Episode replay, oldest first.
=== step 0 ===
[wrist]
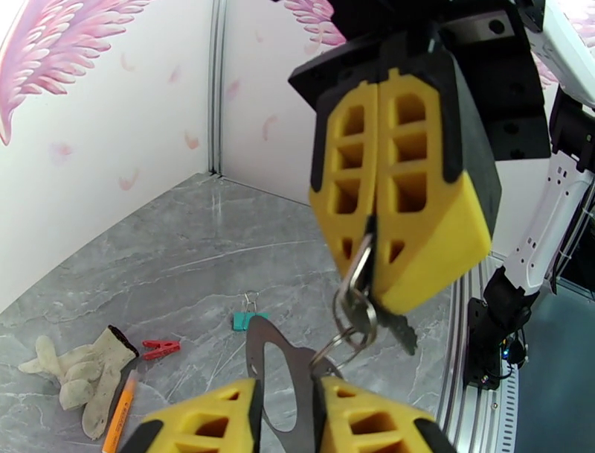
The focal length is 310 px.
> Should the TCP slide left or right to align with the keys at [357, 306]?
right
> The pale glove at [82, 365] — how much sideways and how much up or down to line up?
left by 27.4cm, then down by 20.8cm
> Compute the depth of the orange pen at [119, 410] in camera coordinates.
about 28.8cm
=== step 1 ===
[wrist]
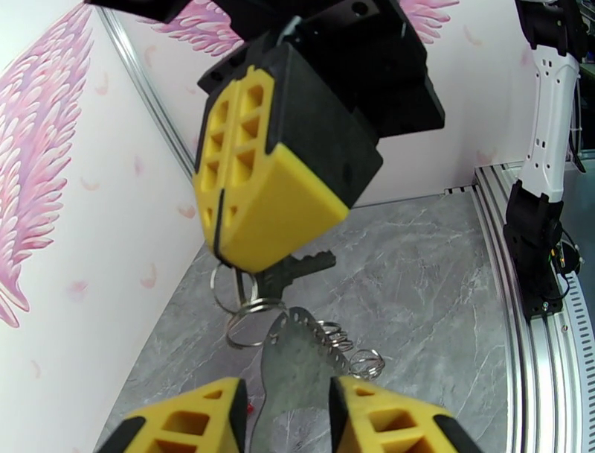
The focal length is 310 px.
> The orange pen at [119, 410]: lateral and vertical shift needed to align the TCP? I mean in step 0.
left by 21.4cm, then down by 24.2cm
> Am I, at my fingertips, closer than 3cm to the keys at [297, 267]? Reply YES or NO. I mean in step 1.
NO
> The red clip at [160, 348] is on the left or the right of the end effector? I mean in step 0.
left
